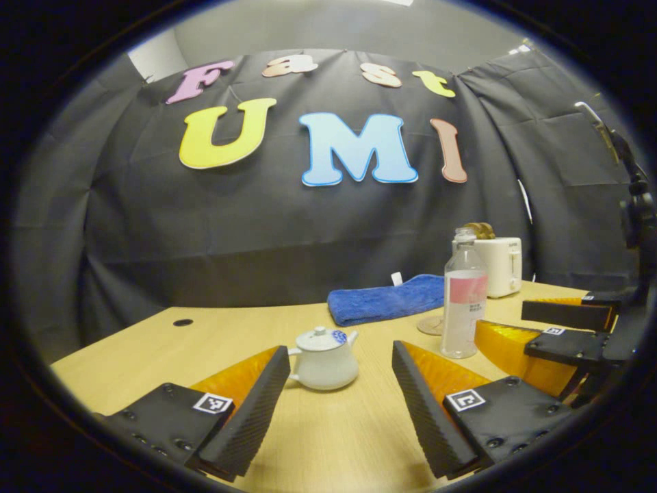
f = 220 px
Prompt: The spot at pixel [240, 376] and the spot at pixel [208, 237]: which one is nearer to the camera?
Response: The spot at pixel [240, 376]

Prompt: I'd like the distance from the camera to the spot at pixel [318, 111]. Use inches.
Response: About 25.7 inches

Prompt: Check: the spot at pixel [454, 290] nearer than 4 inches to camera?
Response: No

